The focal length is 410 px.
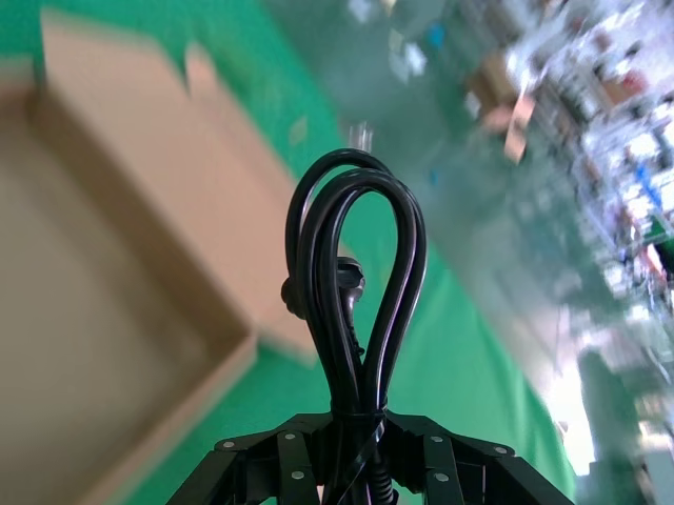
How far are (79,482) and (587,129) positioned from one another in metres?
7.043

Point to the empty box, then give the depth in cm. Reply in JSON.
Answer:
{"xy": [126, 316], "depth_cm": 29.4}

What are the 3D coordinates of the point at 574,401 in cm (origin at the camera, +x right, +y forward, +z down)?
(158.9, 276.2, 99.0)

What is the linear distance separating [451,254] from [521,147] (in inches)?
91.18

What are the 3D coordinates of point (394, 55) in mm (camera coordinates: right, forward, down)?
(425, 3165, -1543)

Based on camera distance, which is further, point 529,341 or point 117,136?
point 529,341

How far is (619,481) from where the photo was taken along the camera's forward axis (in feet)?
8.740

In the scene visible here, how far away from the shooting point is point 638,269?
5.495 metres

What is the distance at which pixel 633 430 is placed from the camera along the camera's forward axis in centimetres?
323.2

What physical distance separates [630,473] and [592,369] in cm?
73.7

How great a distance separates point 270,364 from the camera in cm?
36.1

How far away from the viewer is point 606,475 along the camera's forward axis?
8.454 ft

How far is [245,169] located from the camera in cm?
44.0

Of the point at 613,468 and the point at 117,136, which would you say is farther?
the point at 613,468

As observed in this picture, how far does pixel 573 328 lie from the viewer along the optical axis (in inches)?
132.49

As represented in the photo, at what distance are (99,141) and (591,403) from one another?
3.513 m

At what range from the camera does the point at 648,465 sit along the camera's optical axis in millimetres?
2633

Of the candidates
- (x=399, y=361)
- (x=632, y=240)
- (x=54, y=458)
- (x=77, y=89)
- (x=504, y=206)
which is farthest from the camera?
(x=632, y=240)
